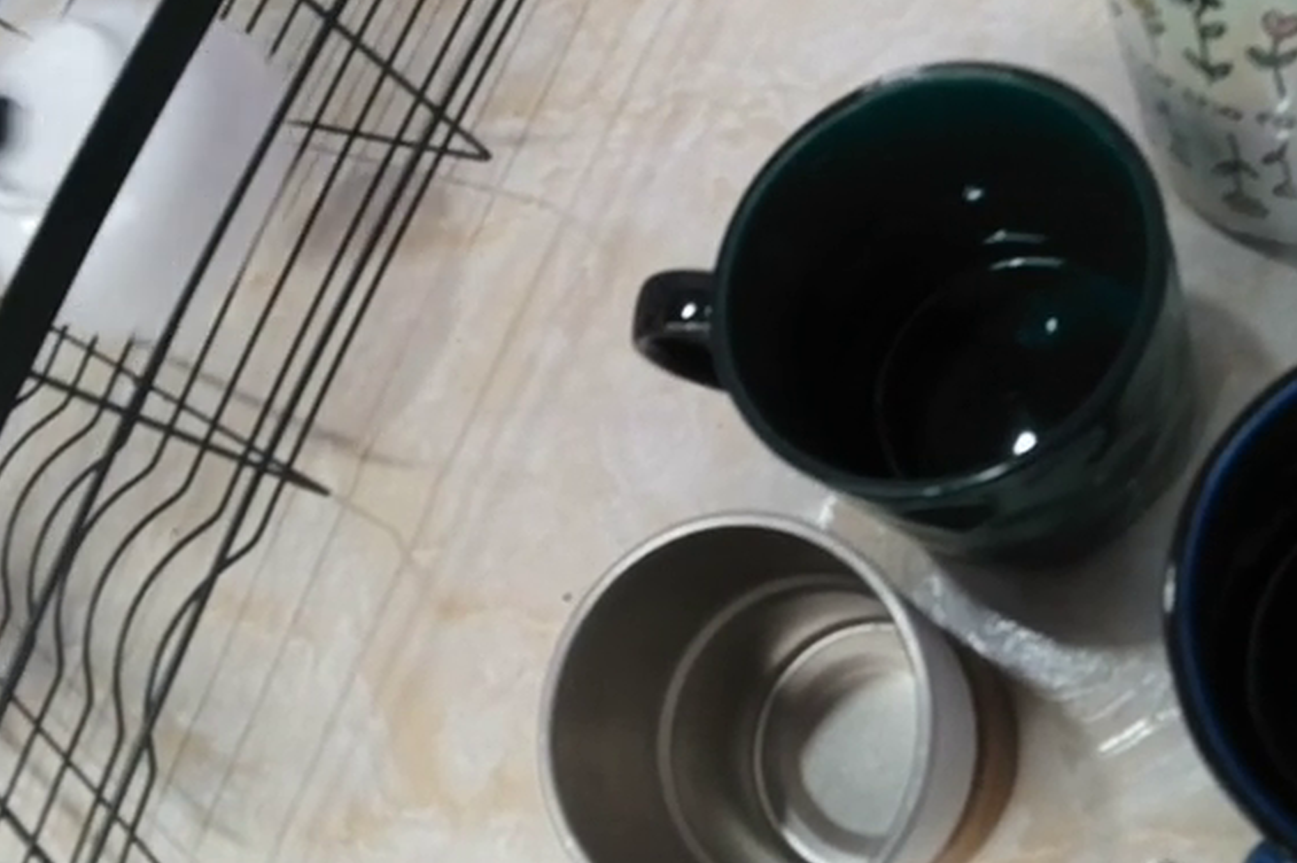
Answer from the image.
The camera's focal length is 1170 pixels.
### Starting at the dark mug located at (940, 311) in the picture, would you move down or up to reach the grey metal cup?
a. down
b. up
a.

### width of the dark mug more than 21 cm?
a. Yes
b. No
b.

